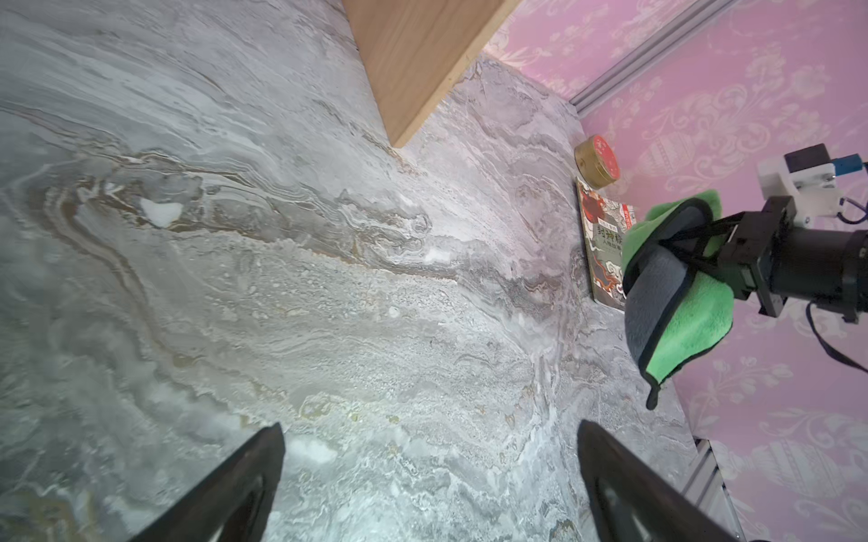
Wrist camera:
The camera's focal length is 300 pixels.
side-to-side offset of the green cloth seen at (700, 324) from fingertips
Answer in metres. Round it.

Right: 0.27 m.

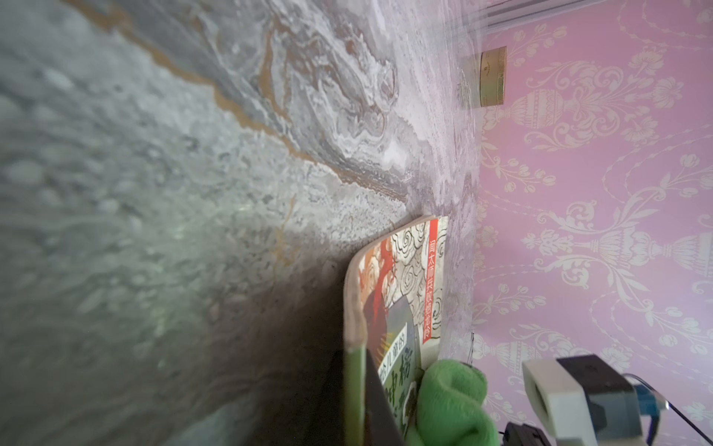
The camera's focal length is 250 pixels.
side-to-side offset of the green cloth seen at (454, 422) from fingertips
Answer in metres. Round it.

Right: 0.07 m.

